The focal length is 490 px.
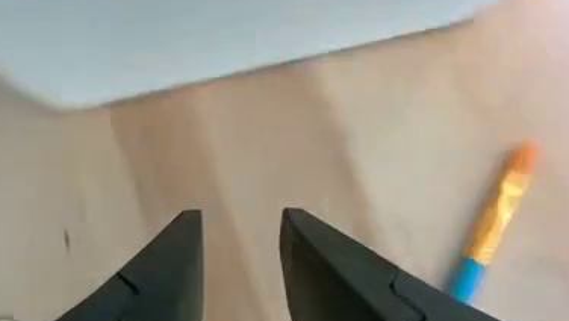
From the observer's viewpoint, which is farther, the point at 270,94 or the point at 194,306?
the point at 270,94

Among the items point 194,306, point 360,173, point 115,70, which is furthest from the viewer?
point 360,173

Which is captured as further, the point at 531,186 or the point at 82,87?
the point at 531,186

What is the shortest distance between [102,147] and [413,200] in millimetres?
102

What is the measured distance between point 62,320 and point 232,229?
0.096 m

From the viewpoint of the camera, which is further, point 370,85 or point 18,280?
point 370,85

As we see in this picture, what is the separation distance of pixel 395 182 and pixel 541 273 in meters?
0.048

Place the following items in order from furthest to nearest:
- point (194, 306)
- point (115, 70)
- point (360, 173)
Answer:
point (360, 173), point (115, 70), point (194, 306)

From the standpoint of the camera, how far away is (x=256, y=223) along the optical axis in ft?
0.512

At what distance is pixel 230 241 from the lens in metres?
0.153

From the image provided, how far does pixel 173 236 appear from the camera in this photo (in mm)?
89

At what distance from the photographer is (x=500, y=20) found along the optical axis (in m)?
0.183

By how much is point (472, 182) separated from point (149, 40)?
0.108m

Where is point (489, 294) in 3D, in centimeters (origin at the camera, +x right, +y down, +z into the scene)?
(5.9, 3.9, 15.6)

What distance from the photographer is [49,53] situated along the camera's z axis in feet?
0.406

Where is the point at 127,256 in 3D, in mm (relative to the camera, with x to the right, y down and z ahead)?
(-49, 30, 149)

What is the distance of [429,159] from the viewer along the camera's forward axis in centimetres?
16.6

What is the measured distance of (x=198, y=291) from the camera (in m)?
0.086

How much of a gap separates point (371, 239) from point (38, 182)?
0.356 ft

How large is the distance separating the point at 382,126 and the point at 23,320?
12.9 centimetres

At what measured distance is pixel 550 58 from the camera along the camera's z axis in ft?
0.591

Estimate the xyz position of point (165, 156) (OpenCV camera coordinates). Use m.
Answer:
(-0.039, -0.001, 0.159)

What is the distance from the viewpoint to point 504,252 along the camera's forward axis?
16.0cm
